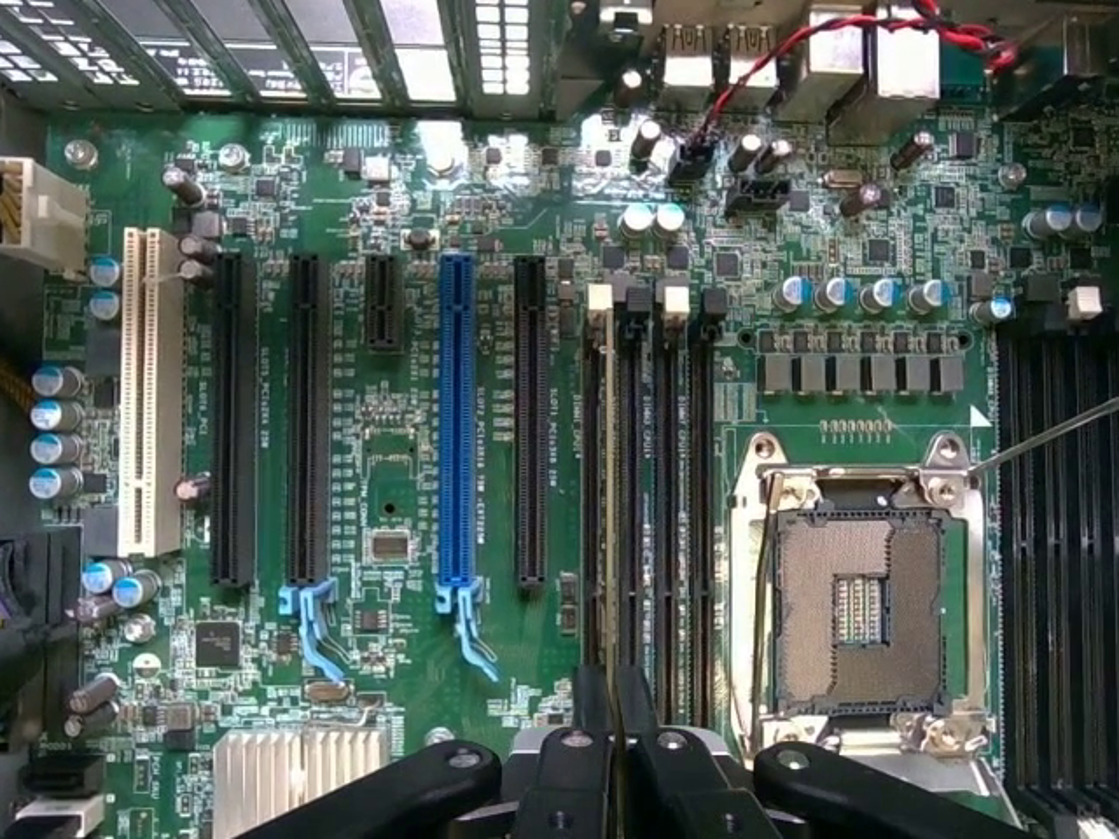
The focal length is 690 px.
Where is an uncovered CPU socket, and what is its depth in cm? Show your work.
Location: (864, 603)
Opposite edges: (858, 467), (858, 747)
Apparent size = 747 − 467 = 280 px
Actual size ≈ 8.1 cm
Depth = focal length × actual size ÷ apparent size = 690 × 8.1 ÷ 280 = 20.0 cm
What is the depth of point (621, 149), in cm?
20.3
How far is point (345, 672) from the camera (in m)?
0.194
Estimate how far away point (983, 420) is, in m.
0.206
